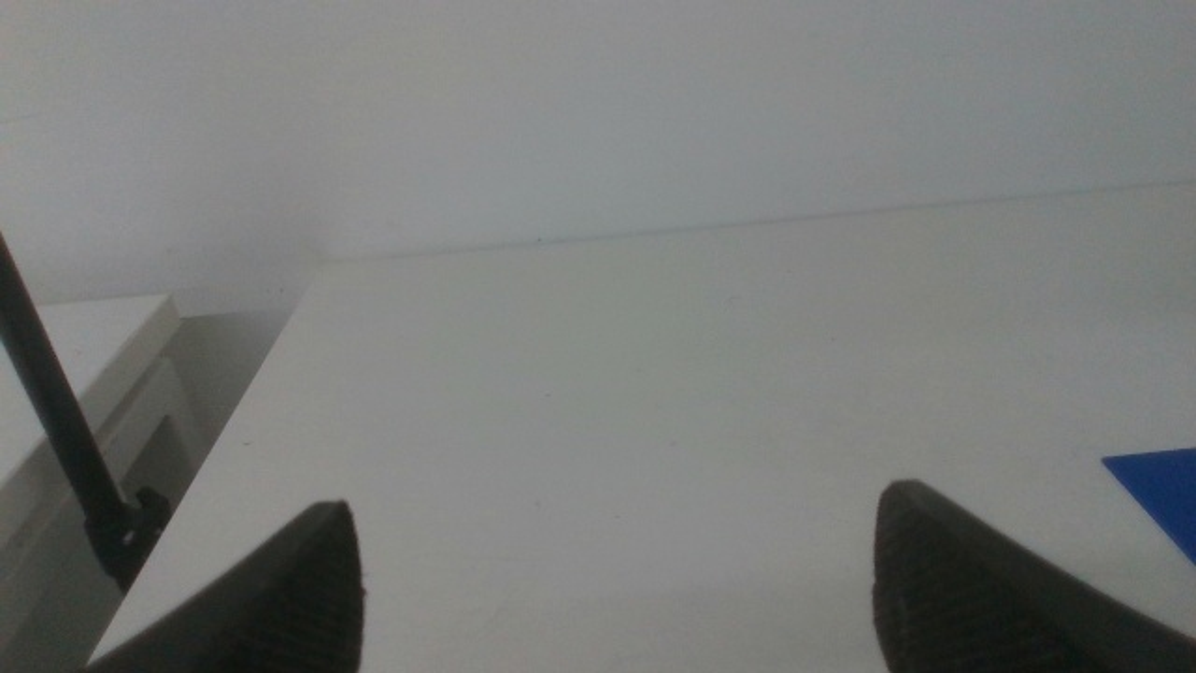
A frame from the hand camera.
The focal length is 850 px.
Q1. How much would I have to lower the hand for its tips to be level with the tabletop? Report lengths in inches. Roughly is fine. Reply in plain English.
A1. I'd estimate 6 inches.

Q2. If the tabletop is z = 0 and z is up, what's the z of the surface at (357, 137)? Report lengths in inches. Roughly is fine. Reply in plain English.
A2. It's 4 inches up.

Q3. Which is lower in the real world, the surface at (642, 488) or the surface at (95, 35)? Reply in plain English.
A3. The surface at (642, 488) is lower.

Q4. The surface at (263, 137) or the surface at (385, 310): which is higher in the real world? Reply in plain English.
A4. The surface at (263, 137) is higher.

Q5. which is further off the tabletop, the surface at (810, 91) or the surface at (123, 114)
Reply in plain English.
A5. The surface at (123, 114) is higher.

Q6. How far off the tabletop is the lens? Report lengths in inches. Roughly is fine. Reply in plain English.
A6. The camera is at 9 inches.

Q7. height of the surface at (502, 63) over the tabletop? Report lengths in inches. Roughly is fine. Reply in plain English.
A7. Its height is 5 inches.

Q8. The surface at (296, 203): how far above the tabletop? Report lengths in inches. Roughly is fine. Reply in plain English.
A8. It's 2 inches up.

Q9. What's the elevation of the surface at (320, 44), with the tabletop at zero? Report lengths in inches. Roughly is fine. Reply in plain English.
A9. It's 6 inches up.

